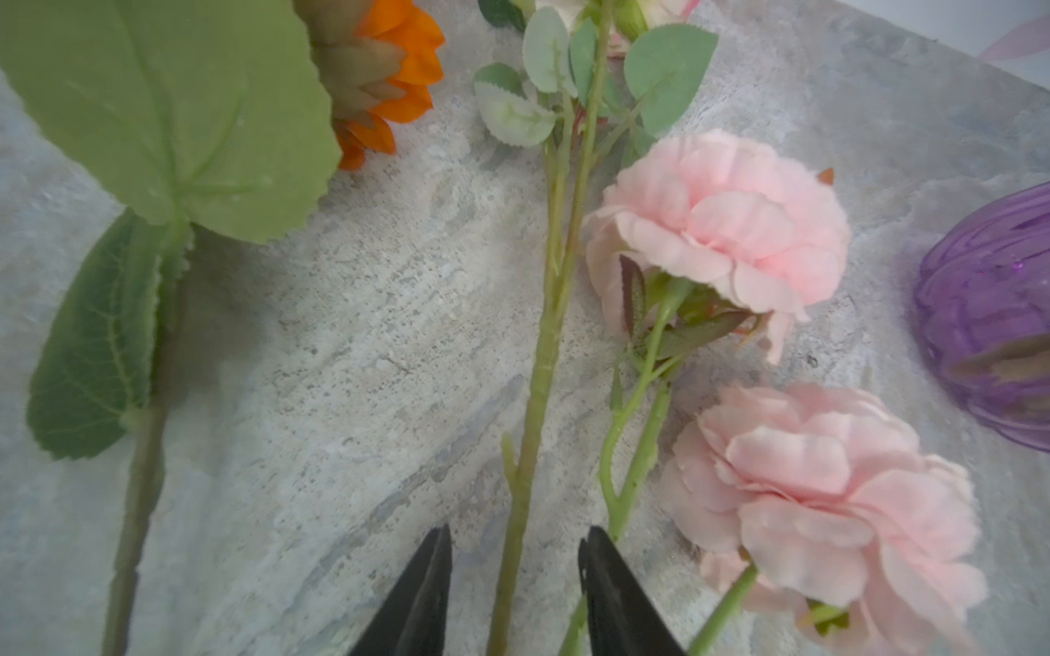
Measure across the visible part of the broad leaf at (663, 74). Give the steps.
Real size ~ 3.4 cm
Edge pixels: (625, 58), (698, 89)
Size in pixels = sqrt((698 - 625)**2 + (89 - 58)**2) = 79 px
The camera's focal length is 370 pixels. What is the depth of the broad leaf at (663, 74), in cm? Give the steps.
Distance from the camera = focal length * real size / size in pixels = 370 * 3.4 / 79 = 15.9 cm
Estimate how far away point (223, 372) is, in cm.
11.6
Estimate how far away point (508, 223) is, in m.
0.146
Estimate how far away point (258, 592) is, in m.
0.103
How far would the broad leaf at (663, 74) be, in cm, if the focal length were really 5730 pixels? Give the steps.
Distance from the camera = focal length * real size / size in pixels = 5730 * 3.4 / 79 = 246.6 cm
